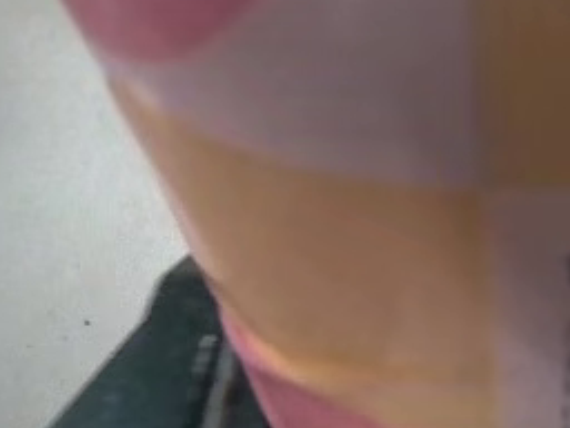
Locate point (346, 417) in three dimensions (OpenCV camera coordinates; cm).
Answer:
(0.4, 1.3, 5.7)

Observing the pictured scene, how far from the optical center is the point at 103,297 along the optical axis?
0.500 ft

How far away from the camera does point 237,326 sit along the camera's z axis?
0.200ft

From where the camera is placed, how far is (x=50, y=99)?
0.651ft

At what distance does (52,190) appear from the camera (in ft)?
0.576

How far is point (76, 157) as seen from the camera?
18.2 centimetres

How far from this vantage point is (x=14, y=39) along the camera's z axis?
220 millimetres

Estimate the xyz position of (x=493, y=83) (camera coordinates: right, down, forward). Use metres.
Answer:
(0.010, -0.007, 0.043)

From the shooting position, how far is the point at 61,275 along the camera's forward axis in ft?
0.520

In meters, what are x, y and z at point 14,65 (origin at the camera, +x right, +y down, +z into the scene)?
(-0.061, -0.034, 0.211)

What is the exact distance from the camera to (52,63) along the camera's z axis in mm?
209

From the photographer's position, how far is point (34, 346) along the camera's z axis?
148 millimetres
